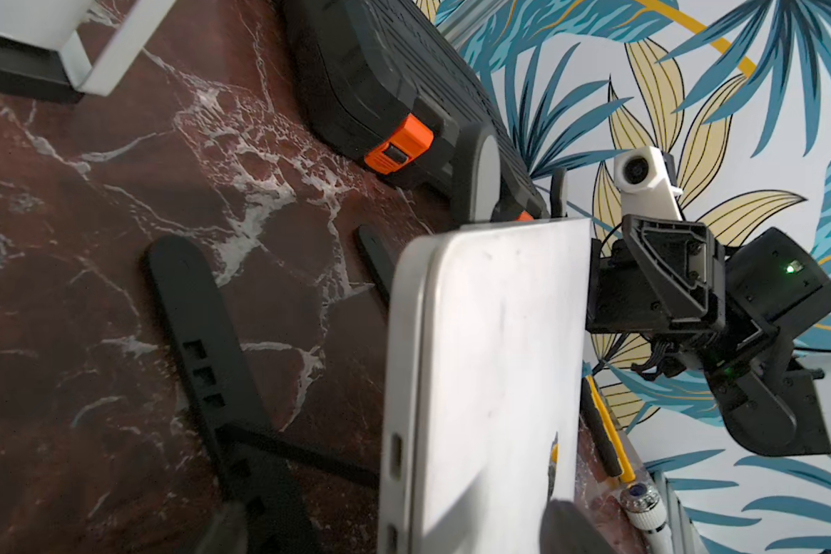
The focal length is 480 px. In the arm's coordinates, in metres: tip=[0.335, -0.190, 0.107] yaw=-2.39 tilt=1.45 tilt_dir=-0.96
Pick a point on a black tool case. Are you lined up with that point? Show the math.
Black tool case: pixel (384, 78)
Spot straight below the gripper: (390, 521)
Gap right in the picture ≈ 0.013 m
Gap up in the picture ≈ 0.299 m
Picture right, in the arm's axes = (cos(yaw), sin(yaw)) = (cos(-2.39), sin(-2.39)) = (-0.731, -0.683)
Picture up, in the arm's axes = (-sin(yaw), cos(yaw)) = (0.683, -0.731)
Move = gap right × picture right + gap up × picture up = 0.013 × (-0.731, -0.683) + 0.299 × (0.683, -0.731) = (0.195, -0.227) m
Goal = tip + move = (0.335, -0.190) + (0.195, -0.227) = (0.530, -0.417) m
Length of the move = √(0.195² + (-0.227)²) = 0.299 m
Lined up (within 0.02 m)? 0.299 ≥ 0.02, so no
